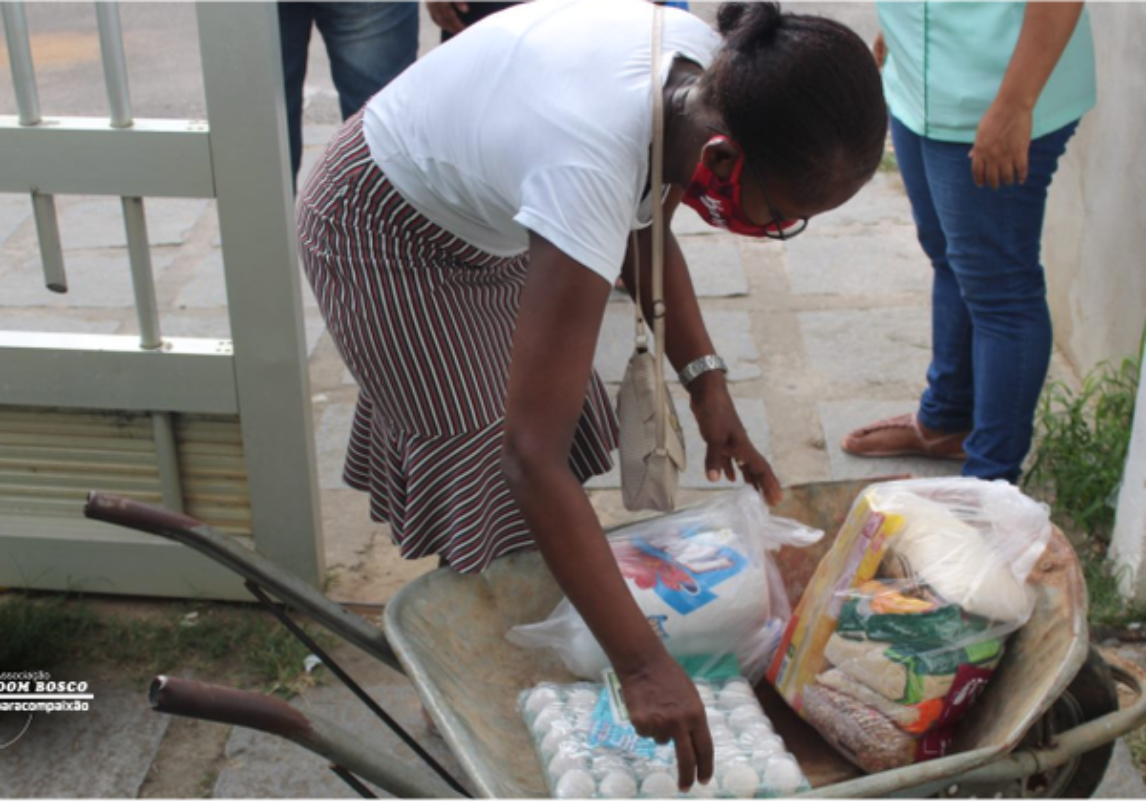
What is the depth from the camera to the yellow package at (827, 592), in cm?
193.0
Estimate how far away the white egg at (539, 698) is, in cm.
191.6
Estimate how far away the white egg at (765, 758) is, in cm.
177.0
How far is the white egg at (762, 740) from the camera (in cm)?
181.5
